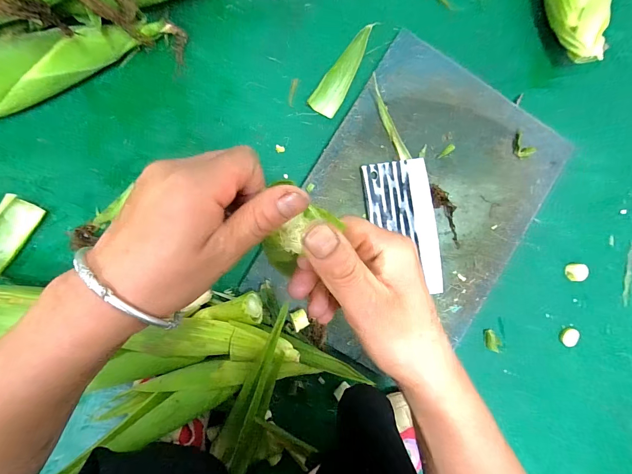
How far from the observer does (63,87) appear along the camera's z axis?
1.348 ft

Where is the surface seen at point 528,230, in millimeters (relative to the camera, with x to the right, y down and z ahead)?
(323, -9, 487)

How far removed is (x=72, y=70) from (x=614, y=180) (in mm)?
778

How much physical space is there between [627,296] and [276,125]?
23.94 inches

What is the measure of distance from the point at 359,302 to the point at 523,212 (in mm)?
421

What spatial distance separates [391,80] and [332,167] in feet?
0.49

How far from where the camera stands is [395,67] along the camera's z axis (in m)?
0.45

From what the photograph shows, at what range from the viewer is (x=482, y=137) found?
46.5 cm

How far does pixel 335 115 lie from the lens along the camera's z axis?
0.46 m

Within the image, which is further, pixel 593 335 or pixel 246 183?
pixel 593 335

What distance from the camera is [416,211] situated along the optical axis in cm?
44.9

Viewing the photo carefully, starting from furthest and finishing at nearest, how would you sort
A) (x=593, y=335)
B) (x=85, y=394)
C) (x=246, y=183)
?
(x=593, y=335) → (x=85, y=394) → (x=246, y=183)

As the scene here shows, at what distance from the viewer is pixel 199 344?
379 mm

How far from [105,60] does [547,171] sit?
2.047ft

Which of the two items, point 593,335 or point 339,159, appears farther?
point 593,335

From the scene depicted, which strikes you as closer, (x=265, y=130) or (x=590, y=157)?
(x=265, y=130)

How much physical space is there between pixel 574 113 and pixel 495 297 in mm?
322

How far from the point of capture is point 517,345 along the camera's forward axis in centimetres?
49.1

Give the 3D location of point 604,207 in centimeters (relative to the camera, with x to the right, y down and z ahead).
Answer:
(45.3, -4.7, 50.3)

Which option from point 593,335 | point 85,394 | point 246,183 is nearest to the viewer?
point 246,183

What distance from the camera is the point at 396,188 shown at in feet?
1.46

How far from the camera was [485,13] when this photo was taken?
0.48 meters

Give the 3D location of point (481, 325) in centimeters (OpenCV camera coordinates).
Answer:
(24.6, 13.2, 47.6)
